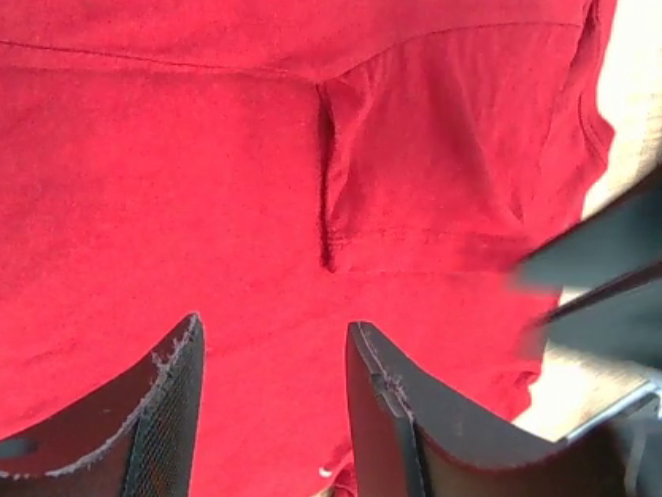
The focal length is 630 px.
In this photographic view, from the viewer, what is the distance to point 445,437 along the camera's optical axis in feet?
0.251

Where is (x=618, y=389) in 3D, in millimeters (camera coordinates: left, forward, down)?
(-275, 611, 135)

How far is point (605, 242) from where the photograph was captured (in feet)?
0.890

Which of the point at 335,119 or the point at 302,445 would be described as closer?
the point at 335,119

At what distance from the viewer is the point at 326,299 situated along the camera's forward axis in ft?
1.110

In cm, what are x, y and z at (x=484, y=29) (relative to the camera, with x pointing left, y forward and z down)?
(-8.7, 35.8, -12.4)

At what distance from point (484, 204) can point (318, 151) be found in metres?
0.138

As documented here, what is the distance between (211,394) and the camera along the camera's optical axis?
0.305 m

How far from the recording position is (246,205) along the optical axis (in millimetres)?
291

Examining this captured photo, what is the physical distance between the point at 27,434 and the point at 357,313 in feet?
0.938

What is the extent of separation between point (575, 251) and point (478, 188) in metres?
0.122

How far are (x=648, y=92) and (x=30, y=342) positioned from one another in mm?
485

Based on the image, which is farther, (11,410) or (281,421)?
(281,421)

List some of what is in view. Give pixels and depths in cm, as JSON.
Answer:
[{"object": "maroon cloth", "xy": [100, 104], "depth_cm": 23.6}]

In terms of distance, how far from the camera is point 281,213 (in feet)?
1.001

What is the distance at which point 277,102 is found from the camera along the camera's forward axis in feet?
0.940

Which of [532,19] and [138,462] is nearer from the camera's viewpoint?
[138,462]

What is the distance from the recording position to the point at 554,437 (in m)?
0.555
